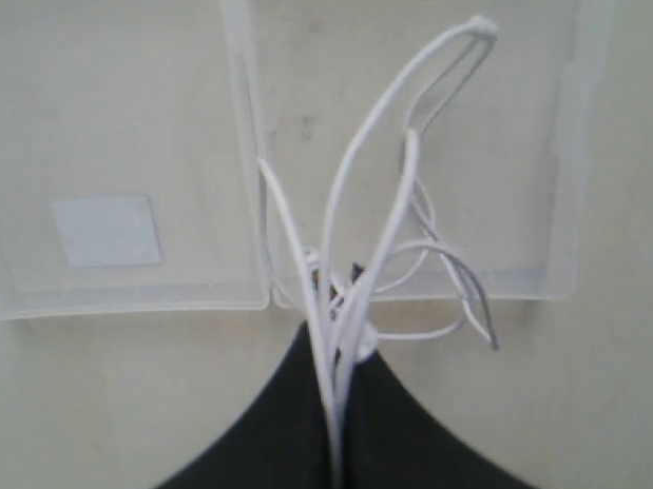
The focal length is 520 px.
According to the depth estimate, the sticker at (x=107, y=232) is 17.2 centimetres from the camera.
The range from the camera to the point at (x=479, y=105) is 15.2 centimetres.
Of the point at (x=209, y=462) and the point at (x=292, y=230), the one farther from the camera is the point at (x=292, y=230).
